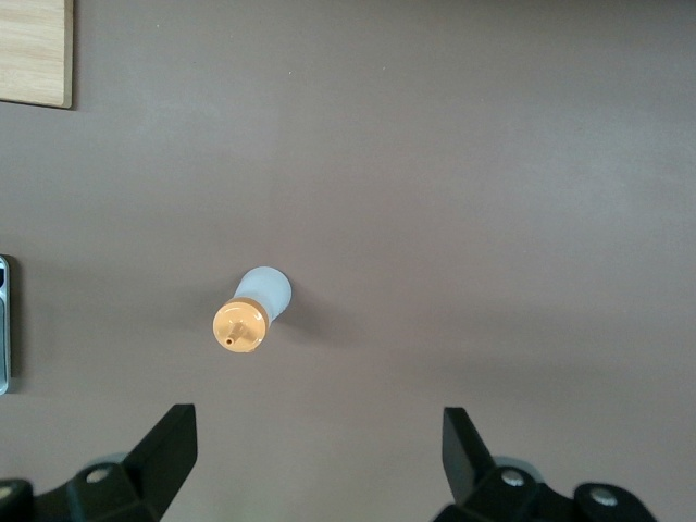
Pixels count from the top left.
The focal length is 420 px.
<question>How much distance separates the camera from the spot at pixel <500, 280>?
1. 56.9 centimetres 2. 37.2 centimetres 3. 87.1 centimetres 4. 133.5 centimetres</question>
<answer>1</answer>
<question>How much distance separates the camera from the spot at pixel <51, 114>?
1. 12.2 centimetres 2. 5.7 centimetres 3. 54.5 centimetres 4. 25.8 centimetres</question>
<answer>3</answer>
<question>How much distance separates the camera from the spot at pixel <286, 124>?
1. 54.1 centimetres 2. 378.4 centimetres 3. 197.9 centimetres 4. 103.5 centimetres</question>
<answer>1</answer>
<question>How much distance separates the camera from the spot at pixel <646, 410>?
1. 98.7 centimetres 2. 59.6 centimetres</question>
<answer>2</answer>
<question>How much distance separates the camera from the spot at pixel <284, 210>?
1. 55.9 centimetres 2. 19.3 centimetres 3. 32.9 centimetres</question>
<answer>1</answer>
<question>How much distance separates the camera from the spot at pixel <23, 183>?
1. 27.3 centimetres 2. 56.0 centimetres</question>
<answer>2</answer>
